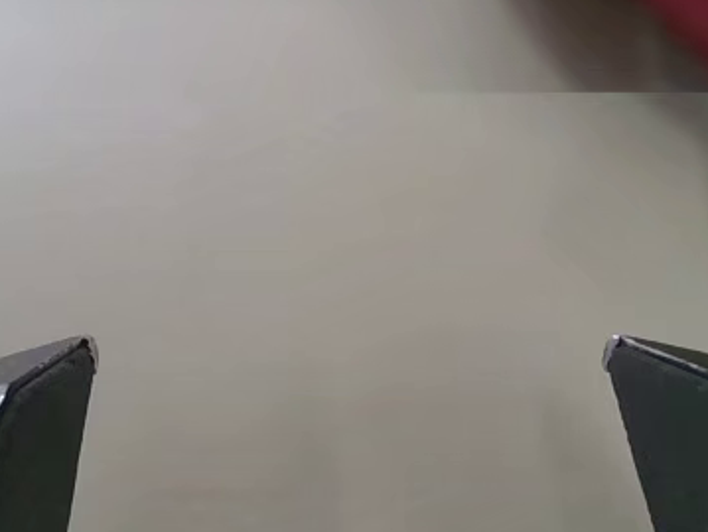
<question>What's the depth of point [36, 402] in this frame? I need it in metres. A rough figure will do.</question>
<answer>0.08 meters.</answer>
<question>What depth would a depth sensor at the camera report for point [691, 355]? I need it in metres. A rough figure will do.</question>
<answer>0.09 meters.</answer>
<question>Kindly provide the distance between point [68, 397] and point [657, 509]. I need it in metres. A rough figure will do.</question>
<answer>0.07 meters.</answer>
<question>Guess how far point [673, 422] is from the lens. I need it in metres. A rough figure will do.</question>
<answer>0.09 meters.</answer>
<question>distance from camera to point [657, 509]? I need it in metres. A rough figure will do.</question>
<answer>0.09 meters.</answer>
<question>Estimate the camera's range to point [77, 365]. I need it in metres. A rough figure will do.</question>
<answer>0.09 meters.</answer>
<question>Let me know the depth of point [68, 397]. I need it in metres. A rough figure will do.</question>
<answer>0.09 meters.</answer>
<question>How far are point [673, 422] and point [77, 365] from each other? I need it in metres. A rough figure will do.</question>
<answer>0.07 meters.</answer>
